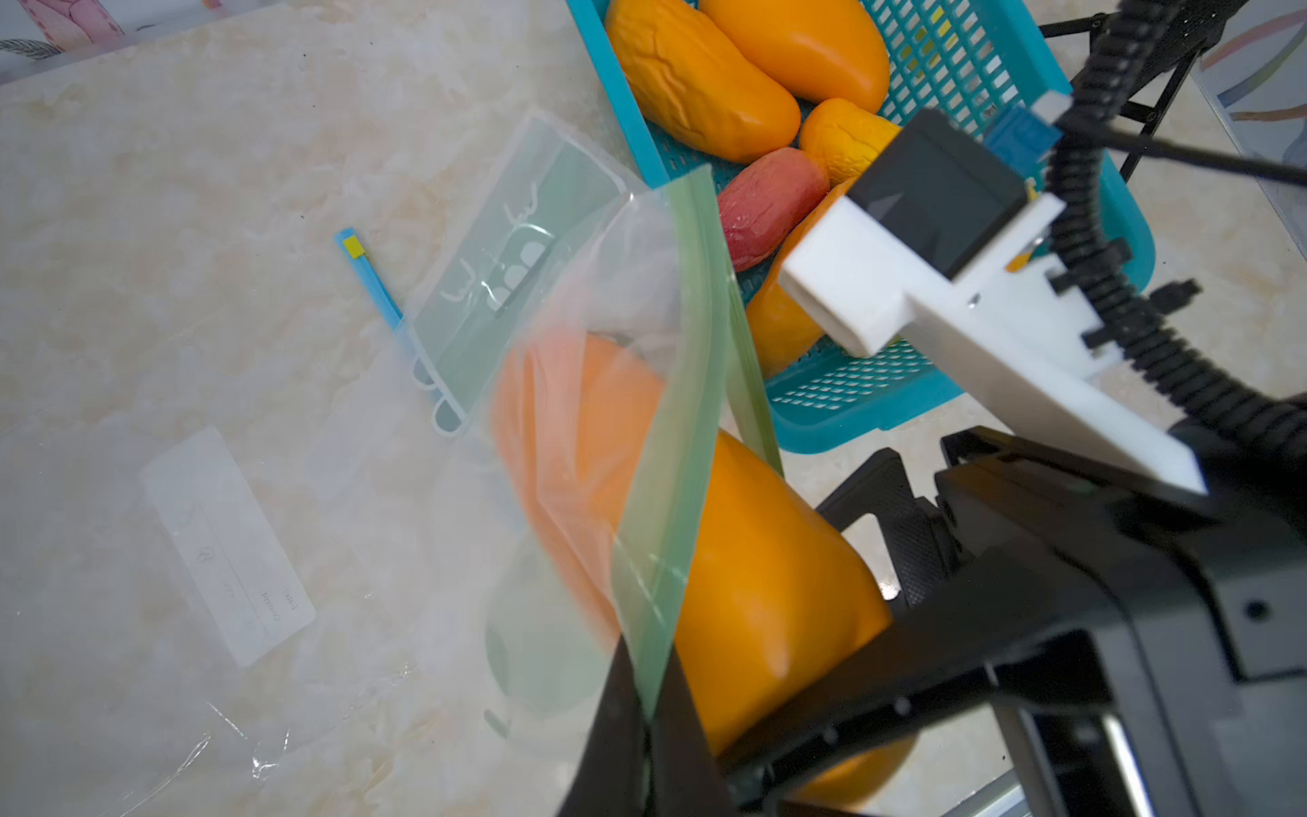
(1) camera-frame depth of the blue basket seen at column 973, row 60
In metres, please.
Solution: 0.296 metres.
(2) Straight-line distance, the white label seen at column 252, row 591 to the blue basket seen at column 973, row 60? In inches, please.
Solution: 22.0 inches.
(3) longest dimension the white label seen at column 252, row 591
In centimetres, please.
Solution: 13.7 centimetres.
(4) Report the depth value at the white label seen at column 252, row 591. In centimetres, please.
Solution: 28.7 centimetres.
